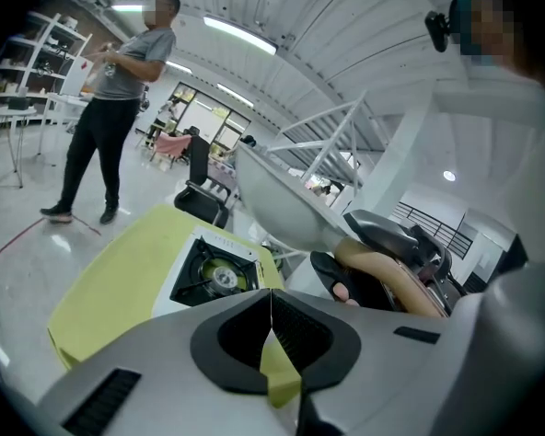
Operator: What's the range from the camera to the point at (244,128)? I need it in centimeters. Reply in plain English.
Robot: Estimated at 416 centimeters.
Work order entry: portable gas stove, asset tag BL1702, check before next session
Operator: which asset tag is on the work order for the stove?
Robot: BL1702
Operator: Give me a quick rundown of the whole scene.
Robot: A wrist or gripper camera looks out over a bright, white-walled workspace with a yellow-green table holding a portable gas stove. A large pale bowl-like object is held up on the right, close to a person's arm. Someone in a grey shirt and dark pants stands at the left, with office chairs and shelves further back.
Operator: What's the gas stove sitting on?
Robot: the yellow-green table
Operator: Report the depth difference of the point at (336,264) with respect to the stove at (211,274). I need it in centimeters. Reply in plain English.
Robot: Depth difference is -19 centimeters.
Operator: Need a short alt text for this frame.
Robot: Gripper-camera view of a gas stove on a yellow-green table in a bright workshop, with a person standing at the left.
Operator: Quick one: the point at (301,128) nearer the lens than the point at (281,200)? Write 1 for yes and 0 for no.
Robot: 0
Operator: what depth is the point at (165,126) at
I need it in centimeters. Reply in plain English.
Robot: Its depth is about 271 centimeters.
